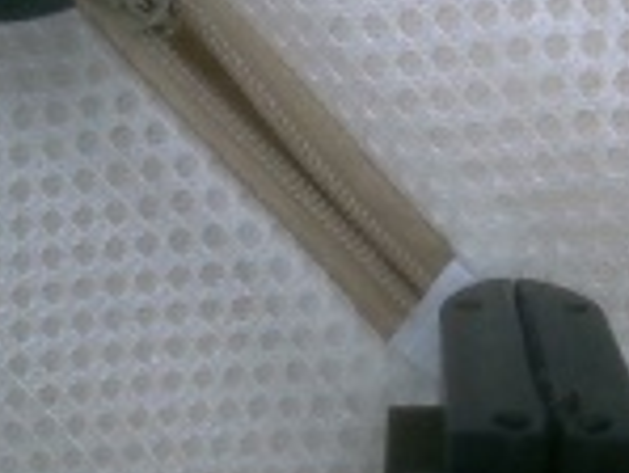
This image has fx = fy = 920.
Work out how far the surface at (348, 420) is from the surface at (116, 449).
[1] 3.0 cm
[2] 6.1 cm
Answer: 1
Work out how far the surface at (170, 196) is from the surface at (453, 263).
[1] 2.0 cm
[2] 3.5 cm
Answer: 2
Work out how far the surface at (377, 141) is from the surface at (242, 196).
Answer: 1.8 cm
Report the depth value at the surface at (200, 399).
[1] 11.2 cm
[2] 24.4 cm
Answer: 1
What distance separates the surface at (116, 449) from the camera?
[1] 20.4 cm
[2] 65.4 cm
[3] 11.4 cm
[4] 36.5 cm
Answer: 3
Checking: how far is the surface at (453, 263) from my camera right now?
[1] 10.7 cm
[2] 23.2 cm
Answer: 1
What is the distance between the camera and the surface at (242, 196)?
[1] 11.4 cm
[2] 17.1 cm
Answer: 1
